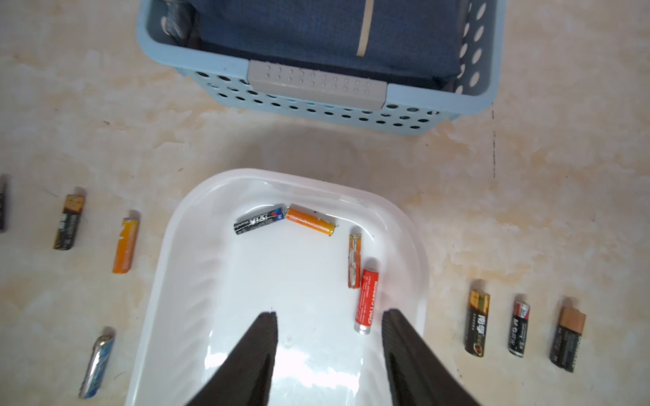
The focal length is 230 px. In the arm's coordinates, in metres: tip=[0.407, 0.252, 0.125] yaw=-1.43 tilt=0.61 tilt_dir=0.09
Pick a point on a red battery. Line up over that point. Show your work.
Red battery: at (366, 300)
Spot straight below the gripper: (324, 279)
Error right in the picture ≈ 0.035 m
Error up in the picture ≈ -0.014 m
Picture right, in the arm's axes = (cos(yaw), sin(yaw)) = (cos(-1.43), sin(-1.43)) = (0.140, -0.990)
Picture up, in the arm's axes = (-sin(yaw), cos(yaw)) = (0.990, 0.140)
Move = error right * picture right + error up * picture up = 0.035 * (0.140, -0.990) + (-0.014) * (0.990, 0.140) = (-0.009, -0.037) m
Goal = tip + move = (0.407, 0.252) + (-0.009, -0.037) = (0.398, 0.215) m
Length of the move = sqrt((-0.009)^2 + (-0.037)^2) = 0.038 m
Lined up to begin with (within 0.02 m)? 0.038 >= 0.02, so no
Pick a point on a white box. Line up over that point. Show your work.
White box: at (217, 281)
Spot straight below the gripper: (324, 279)
Error right in the picture ≈ -0.091 m
Error up in the picture ≈ 0.000 m
Picture right, in the arm's axes = (cos(yaw), sin(yaw)) = (cos(-1.43), sin(-1.43)) = (0.140, -0.990)
Picture up, in the arm's axes = (-sin(yaw), cos(yaw)) = (0.990, 0.140)
Move = error right * picture right + error up * picture up = -0.091 * (0.140, -0.990) + 0.000 * (0.990, 0.140) = (-0.013, 0.090) m
Goal = tip + move = (0.407, 0.252) + (-0.013, 0.090) = (0.394, 0.342) m
Length of the move = sqrt((-0.013)^2 + 0.090^2) = 0.091 m
Lined up to begin with (within 0.02 m)? 0.091 >= 0.02, so no
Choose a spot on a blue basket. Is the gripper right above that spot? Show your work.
Blue basket: at (317, 84)
Spot straight below the gripper: (324, 279)
Error right in the picture ≈ -0.006 m
Error up in the picture ≈ 0.119 m
Picture right, in the arm's axes = (cos(yaw), sin(yaw)) = (cos(-1.43), sin(-1.43)) = (0.140, -0.990)
Picture up, in the arm's axes = (-sin(yaw), cos(yaw)) = (0.990, 0.140)
Move = error right * picture right + error up * picture up = -0.006 * (0.140, -0.990) + 0.119 * (0.990, 0.140) = (0.117, 0.023) m
Goal = tip + move = (0.407, 0.252) + (0.117, 0.023) = (0.524, 0.275) m
Length of the move = sqrt(0.117^2 + 0.023^2) = 0.119 m
Lined up (within 0.02 m)? 0.119 >= 0.02, so no
